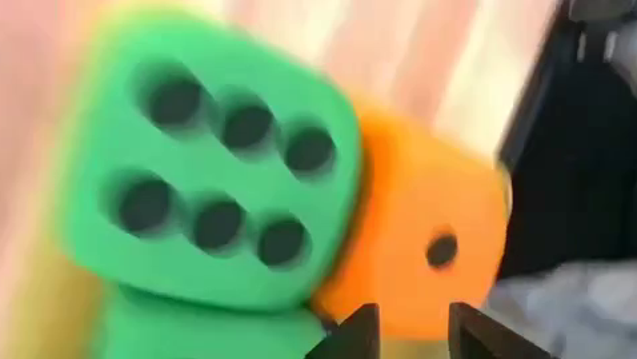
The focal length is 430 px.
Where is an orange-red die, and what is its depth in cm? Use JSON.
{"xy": [415, 252], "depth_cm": 16.8}
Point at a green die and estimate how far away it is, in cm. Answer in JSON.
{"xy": [208, 179], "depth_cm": 11.9}
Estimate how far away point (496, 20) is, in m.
0.27
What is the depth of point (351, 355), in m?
0.07
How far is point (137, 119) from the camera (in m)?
0.11
